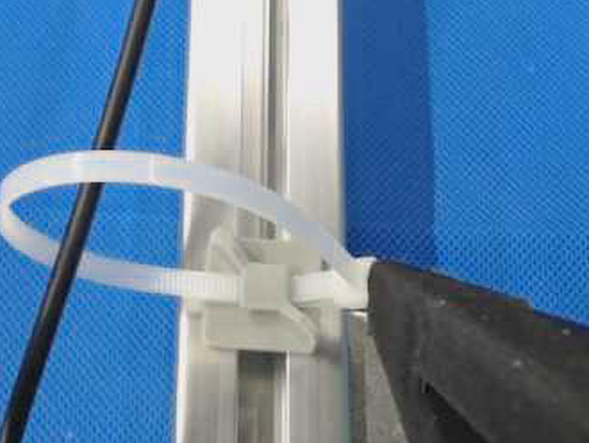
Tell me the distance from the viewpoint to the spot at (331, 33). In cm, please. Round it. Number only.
23
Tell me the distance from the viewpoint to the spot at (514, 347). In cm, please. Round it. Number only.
11
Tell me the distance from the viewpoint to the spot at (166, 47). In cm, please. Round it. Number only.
26
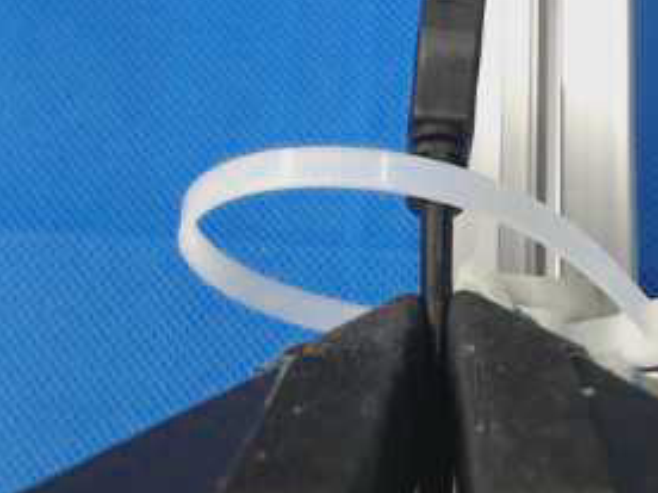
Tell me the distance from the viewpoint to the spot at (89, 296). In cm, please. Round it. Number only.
25
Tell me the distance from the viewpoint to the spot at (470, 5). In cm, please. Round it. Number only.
17
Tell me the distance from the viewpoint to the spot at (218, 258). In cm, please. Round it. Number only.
19
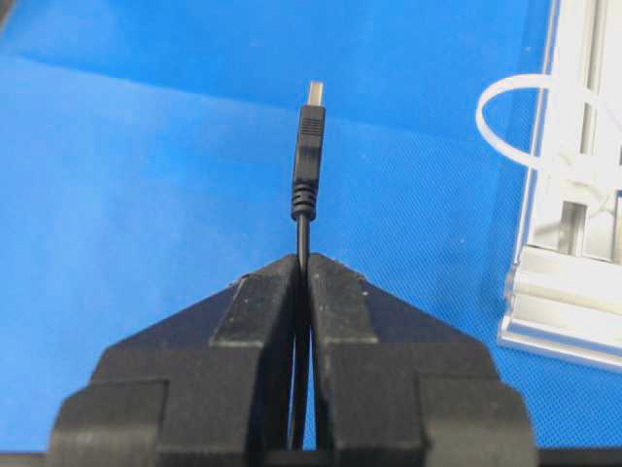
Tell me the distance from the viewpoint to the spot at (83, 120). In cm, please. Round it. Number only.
30
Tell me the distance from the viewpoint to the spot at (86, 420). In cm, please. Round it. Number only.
7
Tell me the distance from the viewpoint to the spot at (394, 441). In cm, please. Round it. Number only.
7
